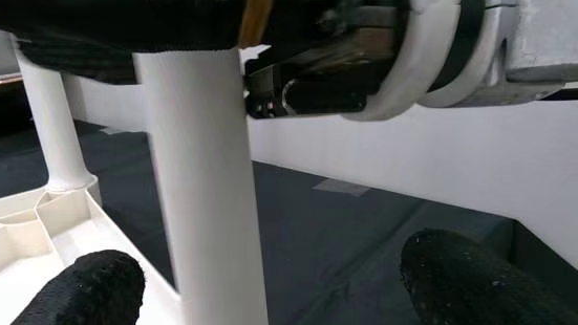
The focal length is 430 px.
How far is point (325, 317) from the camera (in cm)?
29.5
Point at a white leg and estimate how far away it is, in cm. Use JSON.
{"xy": [192, 88], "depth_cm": 13.5}
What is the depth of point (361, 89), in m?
0.125
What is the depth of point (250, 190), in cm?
16.2
